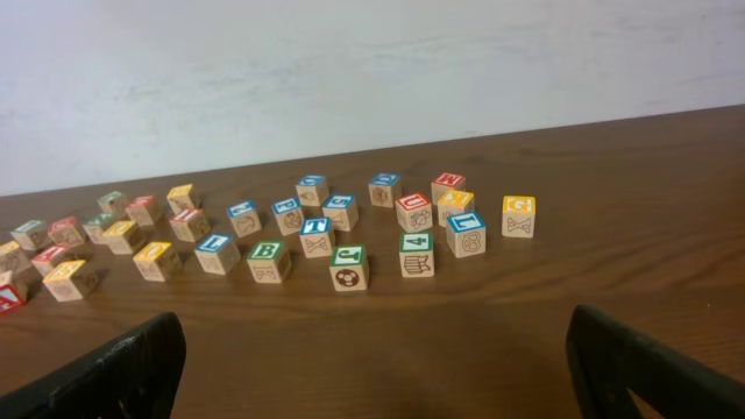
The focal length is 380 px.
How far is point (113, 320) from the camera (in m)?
0.364
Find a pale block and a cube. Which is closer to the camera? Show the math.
Pale block: pixel (311, 186), depth ≈ 47.2 cm
Cube: pixel (467, 227), depth ≈ 35.3 cm
Depths: 35.3 < 47.2
Answer: cube
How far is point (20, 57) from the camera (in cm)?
57.2
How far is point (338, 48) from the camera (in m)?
0.541
